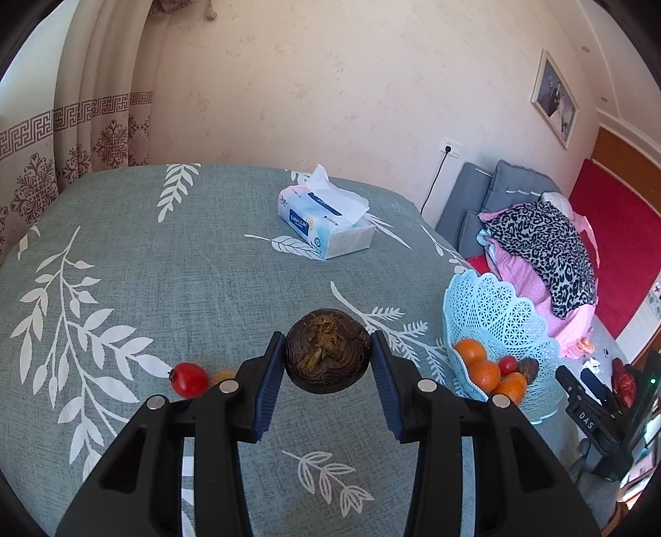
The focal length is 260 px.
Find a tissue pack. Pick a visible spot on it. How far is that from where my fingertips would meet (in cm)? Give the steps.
Where the fingertips would meet: at (326, 339), depth ≈ 13.1 cm
Tissue pack: at (322, 226), depth ≈ 31.4 cm
Ahead = object depth - fingertip depth = 31.4 - 13.1 = 18.3 cm
Right of the fingertips ≈ -0.6 cm
Down from the fingertips ≈ -9.2 cm
Total distance = √(ahead² + right² + down²) = √(18.3² + (-0.6)² + (-9.2)²) = 20.5 cm
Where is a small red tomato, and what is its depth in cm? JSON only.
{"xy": [189, 379], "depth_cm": 14.9}
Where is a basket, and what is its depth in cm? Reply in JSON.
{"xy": [483, 308], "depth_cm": 31.0}
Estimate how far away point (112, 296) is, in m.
0.187
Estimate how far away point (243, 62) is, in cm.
69.1
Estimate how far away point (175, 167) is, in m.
0.376
